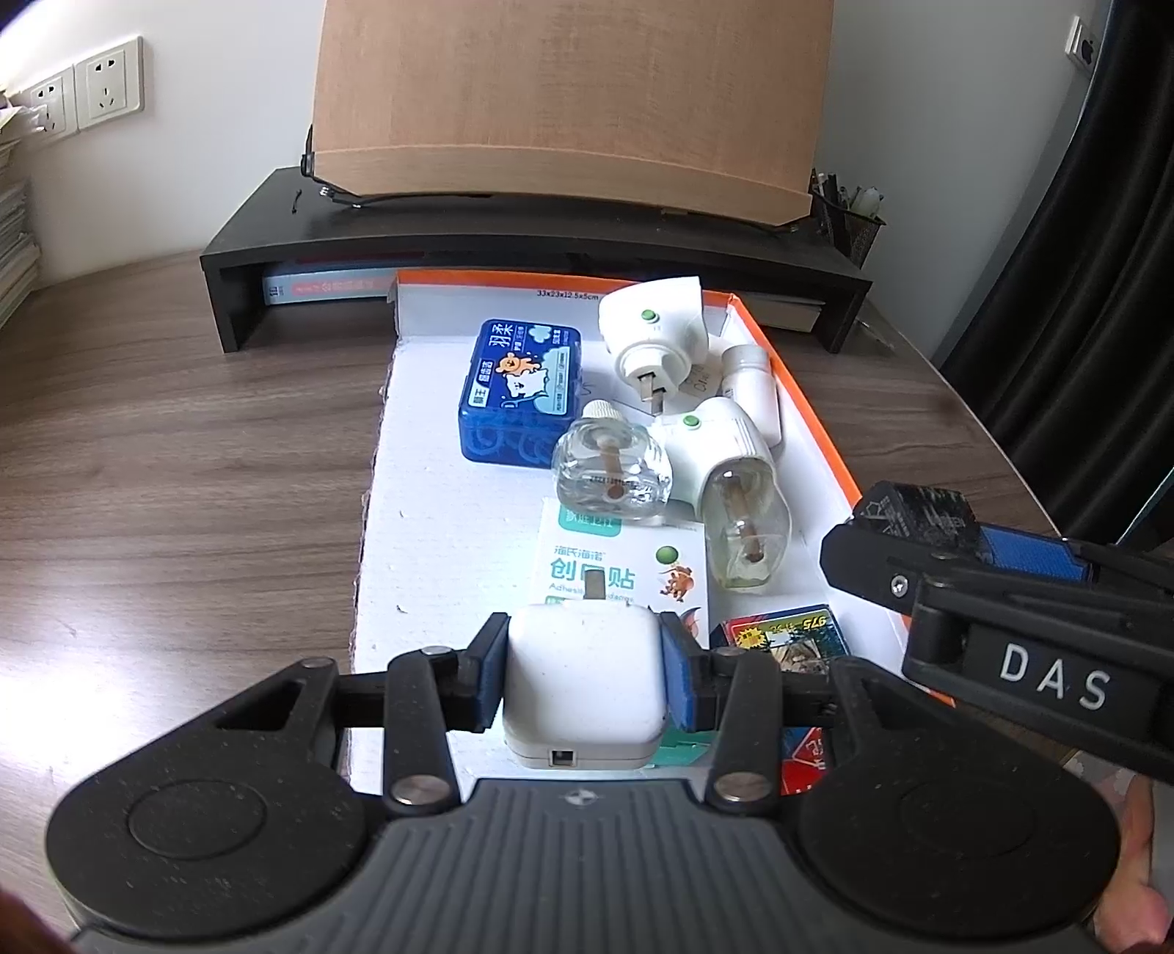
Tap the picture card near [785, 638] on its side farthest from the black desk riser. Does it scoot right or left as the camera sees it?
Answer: Left
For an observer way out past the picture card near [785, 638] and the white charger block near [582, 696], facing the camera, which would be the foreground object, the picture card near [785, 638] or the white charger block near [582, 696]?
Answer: The picture card
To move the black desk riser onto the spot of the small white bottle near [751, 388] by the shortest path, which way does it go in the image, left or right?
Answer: Right
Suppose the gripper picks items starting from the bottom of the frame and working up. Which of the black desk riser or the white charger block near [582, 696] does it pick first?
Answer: The white charger block
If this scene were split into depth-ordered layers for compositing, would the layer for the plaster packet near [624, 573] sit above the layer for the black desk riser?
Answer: Yes
